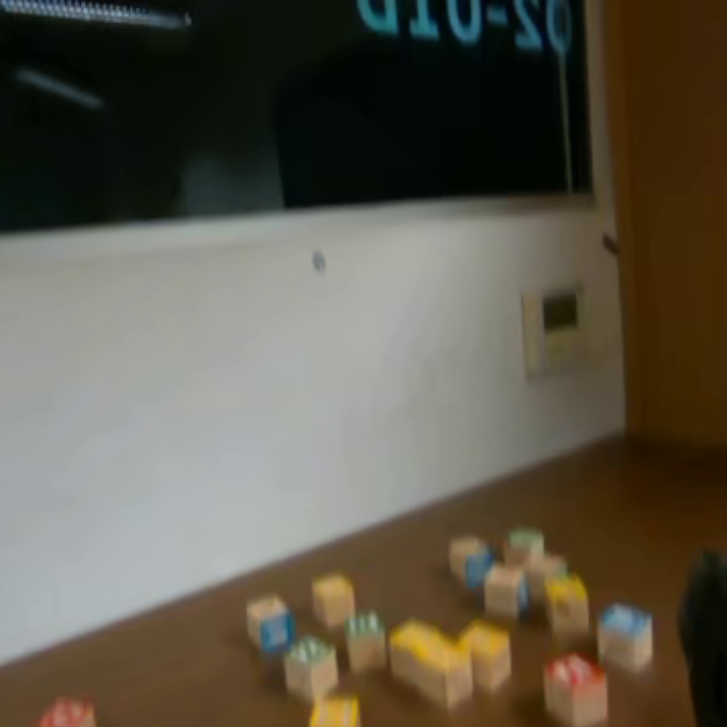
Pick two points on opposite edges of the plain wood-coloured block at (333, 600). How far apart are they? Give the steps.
Physical span: about 4.6 cm
Edge pixels: (333, 575), (333, 626)
Span in the image = 626 - 575 = 51 px
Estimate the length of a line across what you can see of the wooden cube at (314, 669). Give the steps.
Physical span: about 4.1 cm
Edge pixels: (286, 669), (337, 669)
Span in the image = 337 - 286 = 51 px
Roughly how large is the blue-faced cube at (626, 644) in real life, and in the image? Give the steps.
Physical span: about 4.7 cm
Edge pixels: (626, 605), (626, 668)
Span in the image = 668 - 605 = 63 px
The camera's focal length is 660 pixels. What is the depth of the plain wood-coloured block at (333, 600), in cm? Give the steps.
Distance = focal length * physical span / span in the image = 660 * 4.6 / 51 = 59.5 cm
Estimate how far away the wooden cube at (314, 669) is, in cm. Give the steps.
Distance = focal length * physical span / span in the image = 660 * 4.1 / 51 = 53.1 cm
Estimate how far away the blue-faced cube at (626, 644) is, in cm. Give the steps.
Distance = focal length * physical span / span in the image = 660 * 4.7 / 63 = 49.2 cm
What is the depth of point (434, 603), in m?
0.638
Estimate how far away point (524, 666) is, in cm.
52.7
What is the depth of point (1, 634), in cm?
60.7
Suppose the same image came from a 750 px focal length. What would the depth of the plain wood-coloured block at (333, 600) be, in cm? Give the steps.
Distance = focal length * physical span / span in the image = 750 * 4.6 / 51 = 67.6 cm
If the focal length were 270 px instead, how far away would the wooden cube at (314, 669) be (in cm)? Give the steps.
Distance = focal length * physical span / span in the image = 270 * 4.1 / 51 = 21.7 cm
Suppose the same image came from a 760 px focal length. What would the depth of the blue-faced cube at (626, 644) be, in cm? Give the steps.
Distance = focal length * physical span / span in the image = 760 * 4.7 / 63 = 56.7 cm
